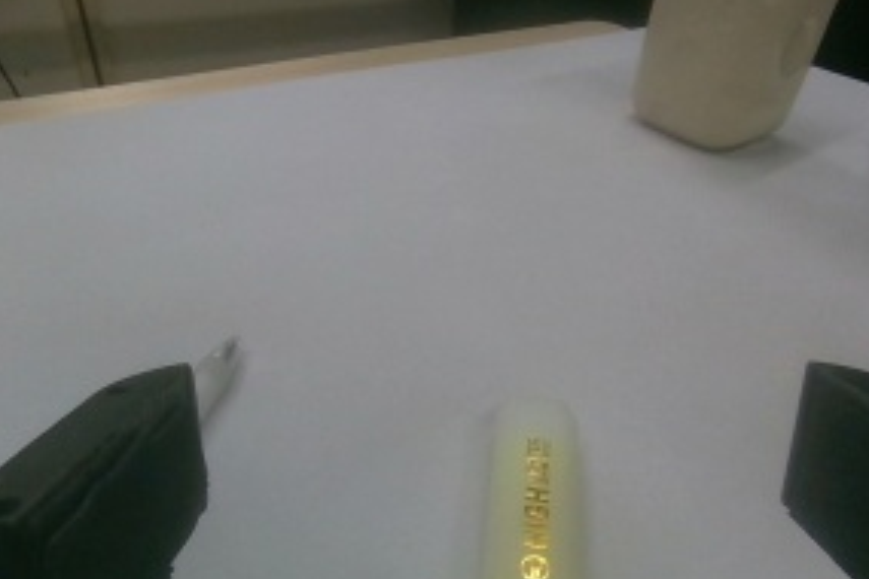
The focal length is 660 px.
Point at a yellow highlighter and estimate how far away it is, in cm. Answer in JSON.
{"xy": [532, 547], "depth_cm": 16.8}
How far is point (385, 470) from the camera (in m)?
0.202
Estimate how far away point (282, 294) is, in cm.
26.5
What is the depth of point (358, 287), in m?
0.272
